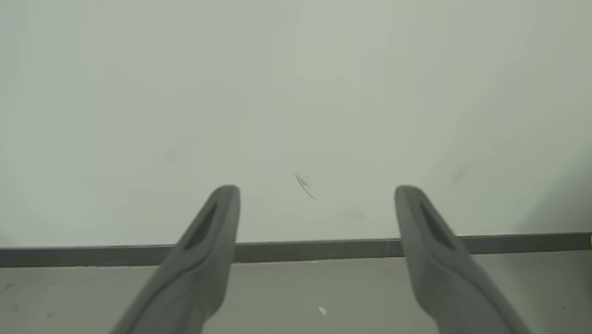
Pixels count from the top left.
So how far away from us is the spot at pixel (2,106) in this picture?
approx. 55.9 cm
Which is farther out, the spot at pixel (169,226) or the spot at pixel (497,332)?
the spot at pixel (169,226)
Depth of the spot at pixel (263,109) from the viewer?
approx. 55.5 cm
